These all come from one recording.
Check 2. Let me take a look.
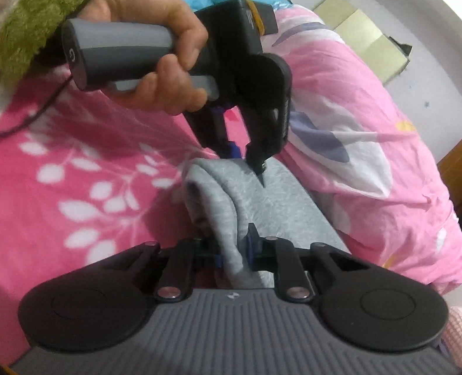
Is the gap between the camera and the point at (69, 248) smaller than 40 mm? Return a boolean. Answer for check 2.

False

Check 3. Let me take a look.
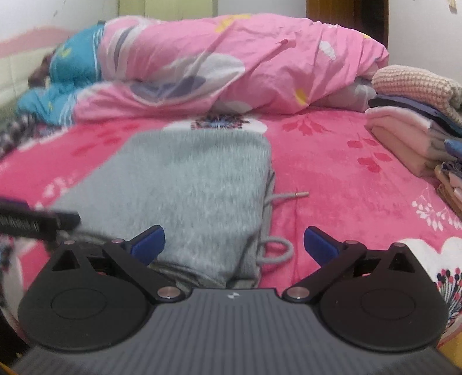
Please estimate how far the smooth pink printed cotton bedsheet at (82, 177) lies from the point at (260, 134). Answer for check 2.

143 mm.

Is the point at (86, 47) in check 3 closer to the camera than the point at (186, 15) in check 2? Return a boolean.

False

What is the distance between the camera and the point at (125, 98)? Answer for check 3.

551 mm.

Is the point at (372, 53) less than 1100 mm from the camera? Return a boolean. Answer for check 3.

True

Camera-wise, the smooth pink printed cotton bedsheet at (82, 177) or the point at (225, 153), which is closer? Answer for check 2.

The smooth pink printed cotton bedsheet at (82, 177).

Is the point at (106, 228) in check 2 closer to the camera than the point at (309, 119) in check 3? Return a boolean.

True

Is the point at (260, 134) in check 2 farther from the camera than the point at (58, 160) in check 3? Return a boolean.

False

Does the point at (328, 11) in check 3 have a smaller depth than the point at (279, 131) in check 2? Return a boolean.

False

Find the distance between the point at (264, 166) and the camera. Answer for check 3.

230 mm.

